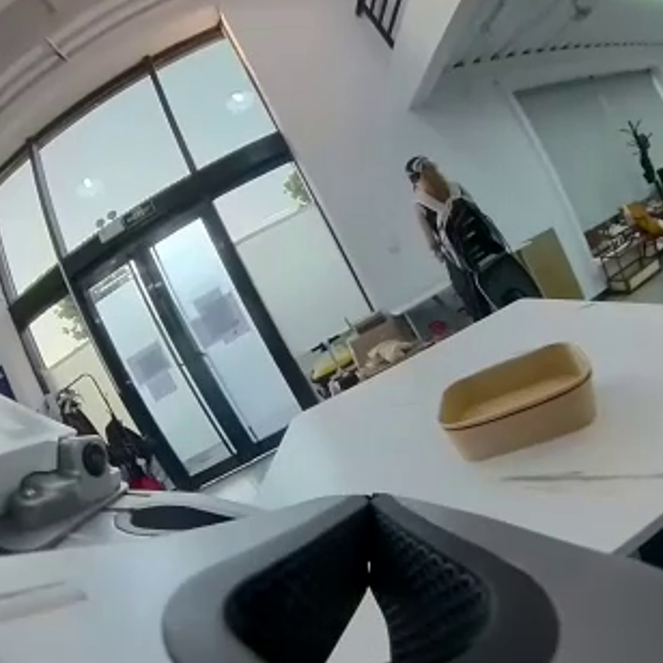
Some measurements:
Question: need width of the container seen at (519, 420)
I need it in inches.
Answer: The width of the container seen at (519, 420) is 6.0 inches.

